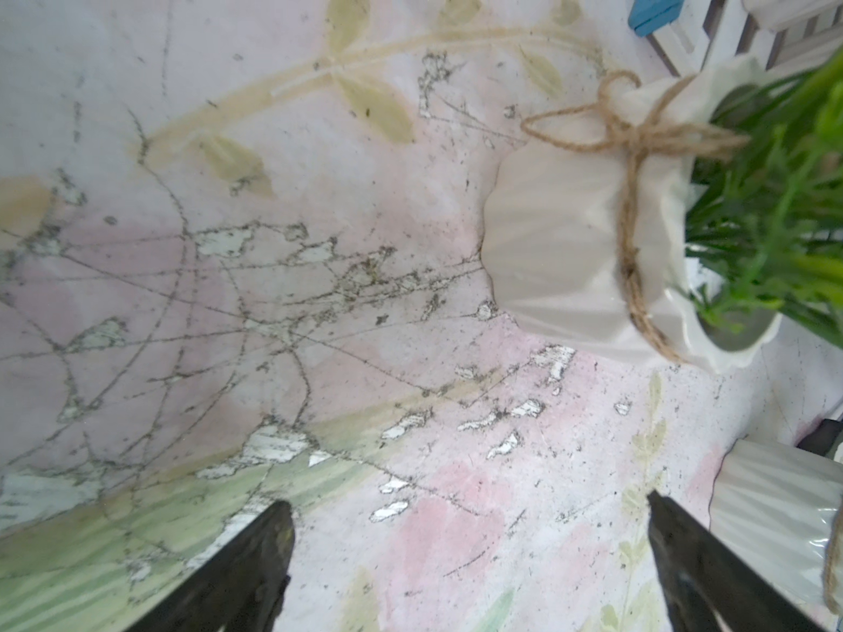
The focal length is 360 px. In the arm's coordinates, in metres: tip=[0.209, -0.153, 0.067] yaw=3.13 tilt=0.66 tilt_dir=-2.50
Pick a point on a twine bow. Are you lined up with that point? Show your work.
Twine bow: pixel (653, 138)
Where the gripper would land if lowered vertically: (398, 442)
Offset right in the image ~ 0.039 m
Offset up in the image ~ 0.090 m
Image right, in the arm's axes = (cos(yaw), sin(yaw)) = (cos(3.13), sin(3.13)) = (-1.000, 0.012)
Image up, in the arm's axes = (-sin(yaw), cos(yaw)) = (-0.012, -1.000)
Move = offset right * image right + offset up * image up = 0.039 * (-1.000, 0.012) + 0.090 * (-0.012, -1.000) = (-0.040, -0.090) m
New position = tip + move = (0.209, -0.153) + (-0.040, -0.090) = (0.169, -0.243) m
Length of the move = sqrt((-0.040)**2 + (-0.090)**2) = 0.098 m
Lined up (within 0.02 m)? 0.098 >= 0.02, so no
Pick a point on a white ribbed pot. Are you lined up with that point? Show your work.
White ribbed pot: pixel (779, 489)
Where the gripper would land if lowered vertically: (398, 442)
Offset right in the image ~ 0.252 m
Offset up in the image ~ -0.073 m
Image right, in the arm's axes = (cos(yaw), sin(yaw)) = (cos(3.13), sin(3.13)) = (-1.000, 0.012)
Image up, in the arm's axes = (-sin(yaw), cos(yaw)) = (-0.012, -1.000)
Move = offset right * image right + offset up * image up = 0.252 * (-1.000, 0.012) + (-0.073) * (-0.012, -1.000) = (-0.251, 0.076) m
New position = tip + move = (0.209, -0.153) + (-0.251, 0.076) = (-0.042, -0.077) m
Length of the move = sqrt((-0.251)**2 + 0.076**2) = 0.262 m
Lined up (within 0.02 m)? 0.262 >= 0.02, so no
